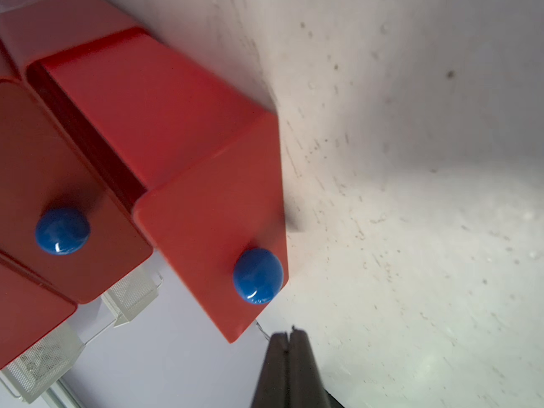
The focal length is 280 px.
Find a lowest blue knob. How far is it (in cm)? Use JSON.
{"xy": [63, 226], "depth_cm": 18.8}
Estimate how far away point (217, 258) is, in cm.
15.1
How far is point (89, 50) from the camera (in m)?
0.165
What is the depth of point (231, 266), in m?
0.166
